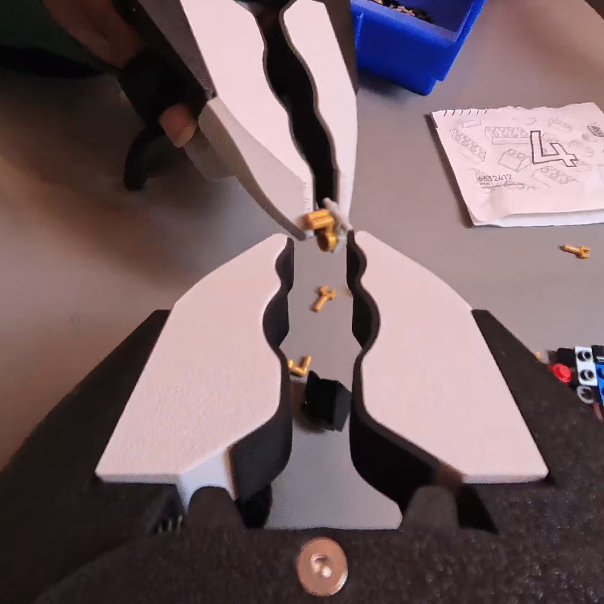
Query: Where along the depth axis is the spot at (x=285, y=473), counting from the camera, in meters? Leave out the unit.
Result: 0.179
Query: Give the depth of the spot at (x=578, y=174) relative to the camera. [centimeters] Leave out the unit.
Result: 25.1
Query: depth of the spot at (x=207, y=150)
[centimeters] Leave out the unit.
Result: 16.5
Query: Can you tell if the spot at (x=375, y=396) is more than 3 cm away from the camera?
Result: Yes.
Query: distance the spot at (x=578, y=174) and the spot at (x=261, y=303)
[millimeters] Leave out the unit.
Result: 250
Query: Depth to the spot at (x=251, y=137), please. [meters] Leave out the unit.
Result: 0.135
